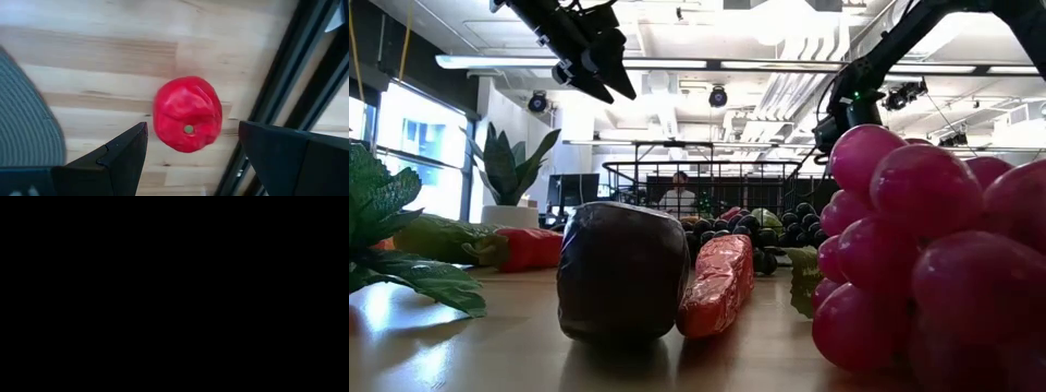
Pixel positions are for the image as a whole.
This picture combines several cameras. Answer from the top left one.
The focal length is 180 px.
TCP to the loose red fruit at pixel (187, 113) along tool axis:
1 inch
